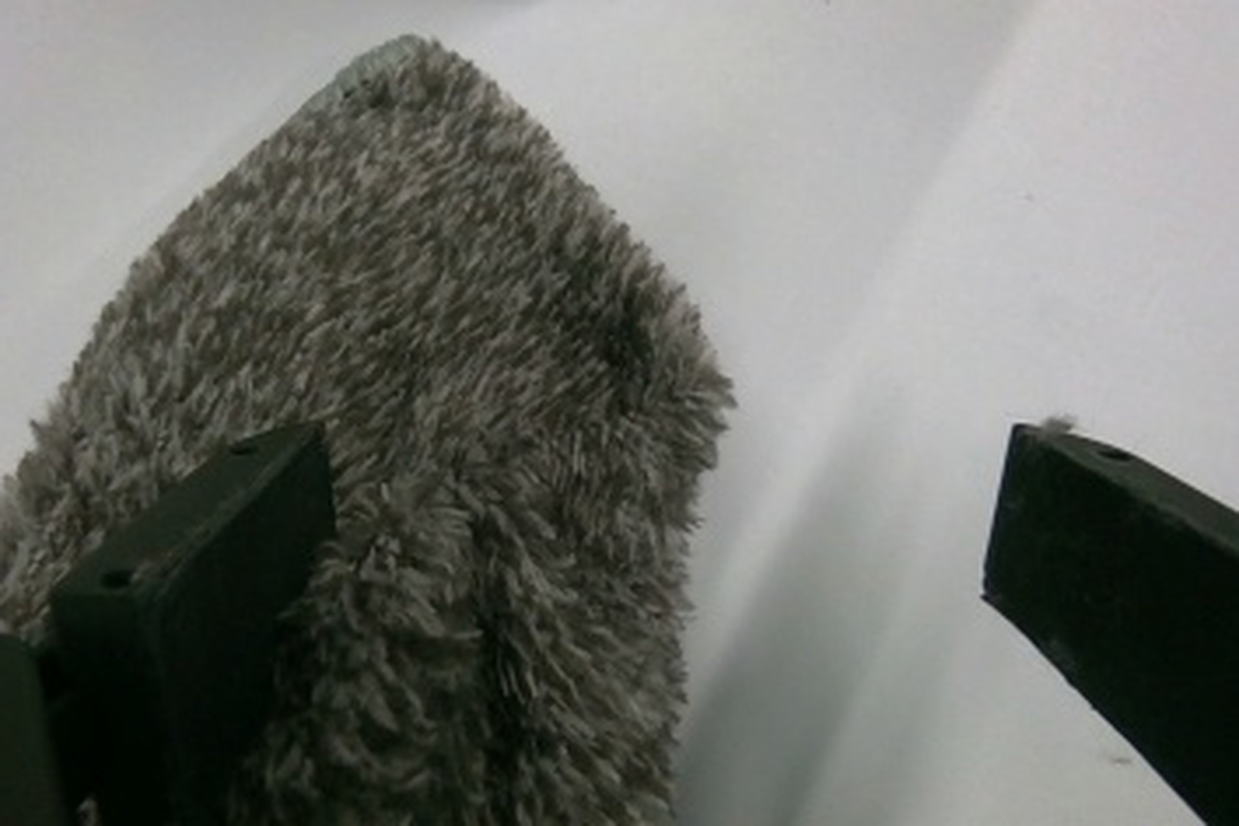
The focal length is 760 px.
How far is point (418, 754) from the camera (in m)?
0.071
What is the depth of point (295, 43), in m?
0.164
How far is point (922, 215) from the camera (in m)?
0.161
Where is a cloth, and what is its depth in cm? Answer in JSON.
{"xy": [432, 421], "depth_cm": 12.2}
